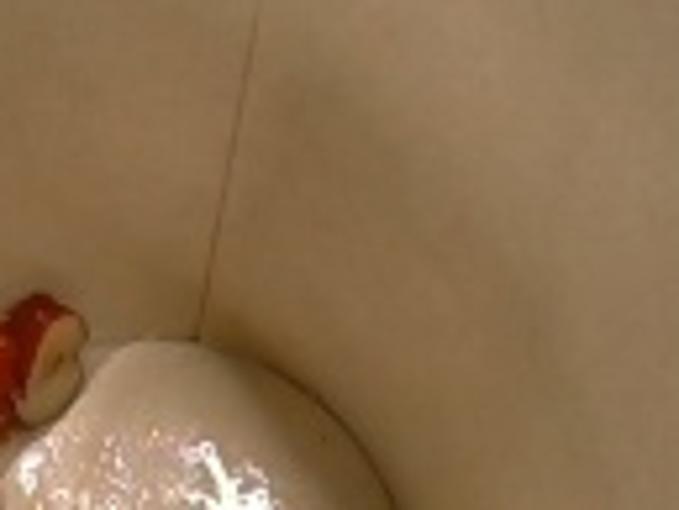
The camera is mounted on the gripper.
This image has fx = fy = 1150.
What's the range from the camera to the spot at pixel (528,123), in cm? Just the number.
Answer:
10.3
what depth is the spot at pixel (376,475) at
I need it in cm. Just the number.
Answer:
17.2
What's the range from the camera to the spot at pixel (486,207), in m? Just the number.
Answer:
0.117
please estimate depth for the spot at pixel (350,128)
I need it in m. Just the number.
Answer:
0.130
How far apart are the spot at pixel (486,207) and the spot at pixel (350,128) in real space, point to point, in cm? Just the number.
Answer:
2.1
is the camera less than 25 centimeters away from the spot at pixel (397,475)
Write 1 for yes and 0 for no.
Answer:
1
